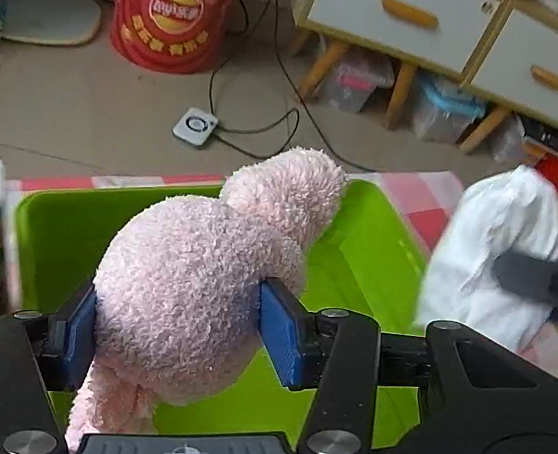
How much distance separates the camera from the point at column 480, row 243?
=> Approximately 20.2 centimetres.
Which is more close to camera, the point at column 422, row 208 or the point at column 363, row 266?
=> The point at column 363, row 266.
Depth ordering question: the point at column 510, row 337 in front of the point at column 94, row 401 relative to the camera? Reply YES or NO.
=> NO.
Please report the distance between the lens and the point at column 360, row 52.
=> Approximately 106.4 centimetres.
